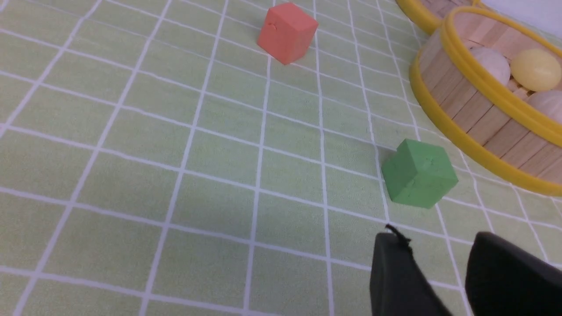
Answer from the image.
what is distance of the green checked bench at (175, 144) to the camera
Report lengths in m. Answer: 0.251 m
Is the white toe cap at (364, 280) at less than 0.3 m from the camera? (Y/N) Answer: white toe cap not visible
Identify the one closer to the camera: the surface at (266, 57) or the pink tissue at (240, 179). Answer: no pink tissue in view
